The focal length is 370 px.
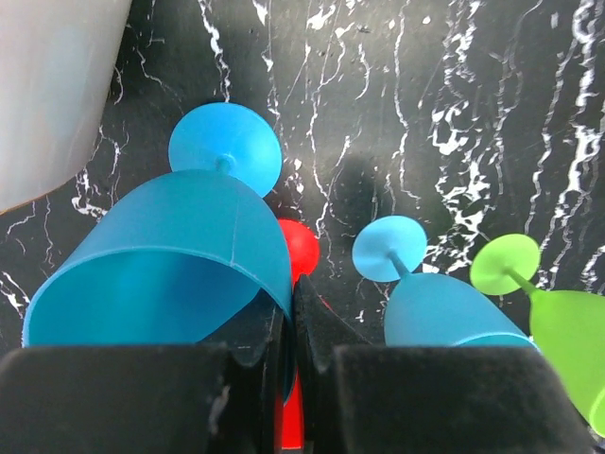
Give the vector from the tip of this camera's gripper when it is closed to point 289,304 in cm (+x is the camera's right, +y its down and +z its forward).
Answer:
(0.0, 0.3, -4.0)

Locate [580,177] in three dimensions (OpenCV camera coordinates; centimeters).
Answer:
(26.9, -4.9, 34.6)

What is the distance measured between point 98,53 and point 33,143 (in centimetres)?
5.1

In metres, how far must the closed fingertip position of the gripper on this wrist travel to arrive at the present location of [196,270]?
0.049

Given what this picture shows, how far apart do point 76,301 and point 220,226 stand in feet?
0.189

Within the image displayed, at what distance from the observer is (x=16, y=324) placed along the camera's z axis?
368 millimetres

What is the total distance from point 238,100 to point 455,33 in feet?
0.572

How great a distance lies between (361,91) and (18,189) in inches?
9.55

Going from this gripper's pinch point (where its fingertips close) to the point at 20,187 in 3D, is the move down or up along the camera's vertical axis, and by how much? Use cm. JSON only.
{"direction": "up", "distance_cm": 3.4}

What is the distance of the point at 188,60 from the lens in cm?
27.5

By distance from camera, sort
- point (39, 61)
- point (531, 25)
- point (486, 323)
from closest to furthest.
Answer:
point (39, 61), point (486, 323), point (531, 25)

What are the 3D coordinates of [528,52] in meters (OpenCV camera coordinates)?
(0.186, -0.141, 0.292)

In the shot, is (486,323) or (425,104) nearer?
(486,323)

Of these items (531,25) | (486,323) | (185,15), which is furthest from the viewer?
(531,25)

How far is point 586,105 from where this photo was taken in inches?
12.40

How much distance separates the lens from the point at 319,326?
87mm

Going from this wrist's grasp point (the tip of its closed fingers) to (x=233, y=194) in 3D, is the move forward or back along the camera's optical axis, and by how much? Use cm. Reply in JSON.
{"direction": "back", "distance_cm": 2.1}

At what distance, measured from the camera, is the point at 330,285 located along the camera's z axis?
37.8 cm

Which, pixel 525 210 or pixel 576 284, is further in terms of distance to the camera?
pixel 576 284

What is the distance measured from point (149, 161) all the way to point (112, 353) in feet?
0.983

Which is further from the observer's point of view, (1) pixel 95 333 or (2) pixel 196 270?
(2) pixel 196 270

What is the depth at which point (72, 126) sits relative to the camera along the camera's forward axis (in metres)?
0.156

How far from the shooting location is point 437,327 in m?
0.215

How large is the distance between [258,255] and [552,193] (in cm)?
35.7

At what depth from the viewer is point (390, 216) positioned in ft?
1.140

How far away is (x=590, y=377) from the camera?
9.42 inches

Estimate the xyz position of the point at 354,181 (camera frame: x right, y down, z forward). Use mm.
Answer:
(52, -43, 329)
